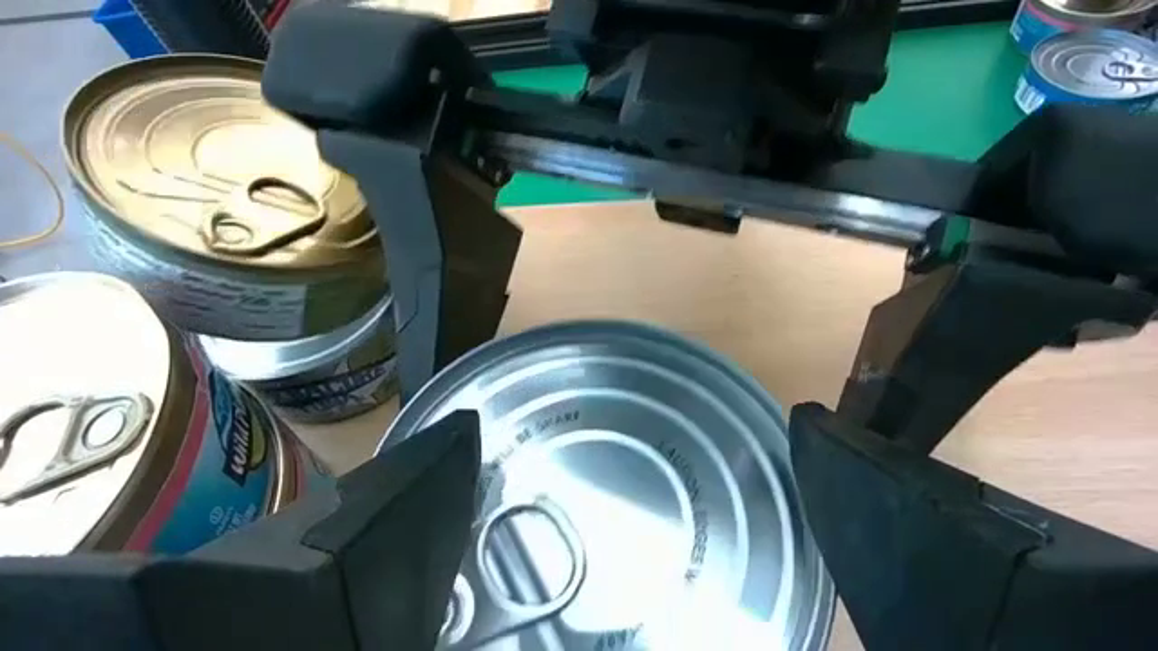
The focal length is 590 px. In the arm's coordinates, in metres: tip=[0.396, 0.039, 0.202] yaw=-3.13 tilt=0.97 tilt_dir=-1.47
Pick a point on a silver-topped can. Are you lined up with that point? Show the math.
Silver-topped can: at (597, 451)
Going straight down, the gripper lands at: (644, 472)
Gap right in the picture ~ -0.010 m
Gap up in the picture ~ 0.004 m
Picture right, in the arm's axes = (cos(yaw), sin(yaw)) = (cos(-3.13), sin(-3.13)) = (-1.000, -0.012)
Picture up, in the arm's axes = (-sin(yaw), cos(yaw)) = (0.012, -1.000)
Move = gap right * picture right + gap up * picture up = -0.010 * (-1.000, -0.012) + 0.004 * (0.012, -1.000) = (0.010, -0.004) m
Goal = tip + move = (0.396, 0.039) + (0.010, -0.004) = (0.406, 0.035) m
Distance to move = sqrt(0.010**2 + (-0.004)**2) = 0.011 m
Lined up (within 0.02 m)? 0.011 < 0.02, so yes
